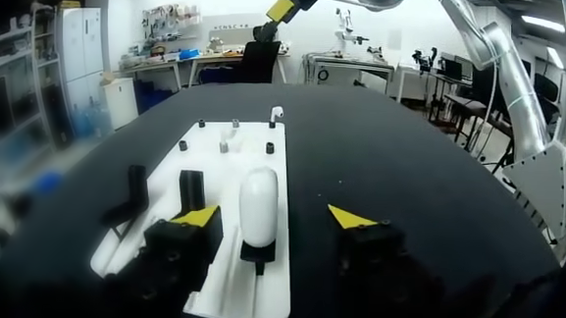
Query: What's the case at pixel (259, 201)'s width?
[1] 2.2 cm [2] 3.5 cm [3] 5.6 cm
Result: 1
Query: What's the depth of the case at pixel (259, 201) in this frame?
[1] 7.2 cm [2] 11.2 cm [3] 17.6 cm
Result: 2
